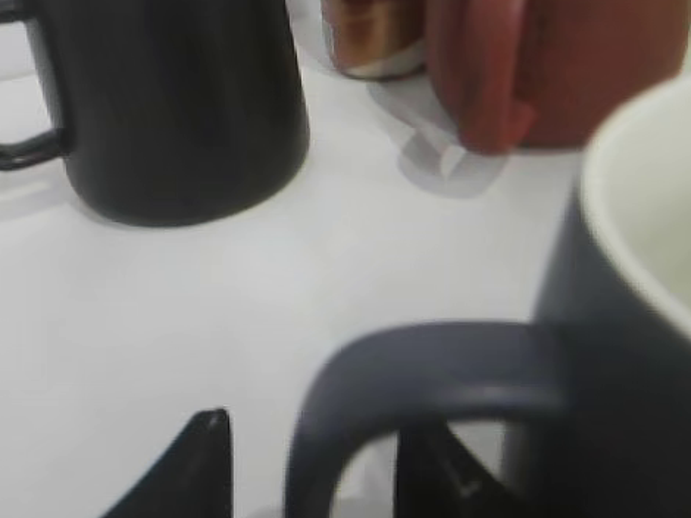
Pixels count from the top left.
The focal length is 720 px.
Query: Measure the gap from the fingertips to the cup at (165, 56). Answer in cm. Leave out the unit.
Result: 14
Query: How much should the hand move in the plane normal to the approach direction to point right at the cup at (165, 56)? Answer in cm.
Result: left by 4; up by 6
